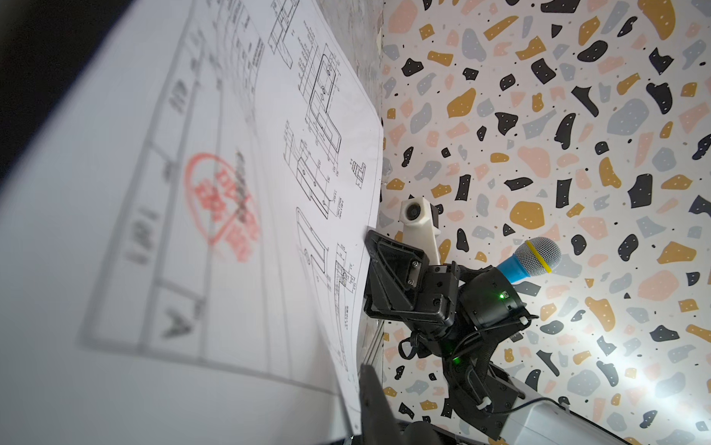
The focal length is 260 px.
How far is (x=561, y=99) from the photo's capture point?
0.505m

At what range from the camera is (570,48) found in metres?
0.490

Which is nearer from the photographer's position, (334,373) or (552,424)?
(334,373)

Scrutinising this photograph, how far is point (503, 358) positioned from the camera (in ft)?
1.923

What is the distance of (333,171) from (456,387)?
0.268 meters

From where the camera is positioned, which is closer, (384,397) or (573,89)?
(384,397)

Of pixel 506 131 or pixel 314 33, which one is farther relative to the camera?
pixel 506 131

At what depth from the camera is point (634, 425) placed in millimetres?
536

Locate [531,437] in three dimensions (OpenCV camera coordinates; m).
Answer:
(0.189, 0.217, 0.270)

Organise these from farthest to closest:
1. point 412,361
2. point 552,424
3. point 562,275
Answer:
1. point 412,361
2. point 562,275
3. point 552,424

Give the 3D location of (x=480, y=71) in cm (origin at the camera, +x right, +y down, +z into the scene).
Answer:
(24.6, -27.7, 52.8)

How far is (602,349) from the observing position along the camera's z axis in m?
0.541

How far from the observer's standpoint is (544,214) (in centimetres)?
53.8

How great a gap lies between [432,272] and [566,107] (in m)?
0.466

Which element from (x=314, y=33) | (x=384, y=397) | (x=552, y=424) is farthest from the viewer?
(x=552, y=424)

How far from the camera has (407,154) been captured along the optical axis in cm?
58.3

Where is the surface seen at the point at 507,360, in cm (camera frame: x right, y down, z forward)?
(34.8, 29.8, 58.5)

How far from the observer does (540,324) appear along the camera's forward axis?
56.3 centimetres

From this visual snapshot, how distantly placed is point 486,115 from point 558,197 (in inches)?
8.36

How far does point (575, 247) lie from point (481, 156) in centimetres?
25.8

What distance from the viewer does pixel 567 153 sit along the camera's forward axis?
0.515 meters

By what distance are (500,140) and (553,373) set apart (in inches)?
19.31

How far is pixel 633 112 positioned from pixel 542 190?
0.589ft
